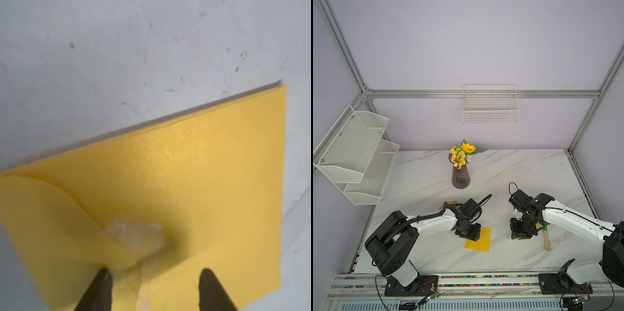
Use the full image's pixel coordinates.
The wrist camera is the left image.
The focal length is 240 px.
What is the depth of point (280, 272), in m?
0.134
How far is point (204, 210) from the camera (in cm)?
10.2
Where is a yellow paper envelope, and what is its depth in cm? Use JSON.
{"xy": [191, 194], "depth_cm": 9.8}
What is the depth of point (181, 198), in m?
0.096
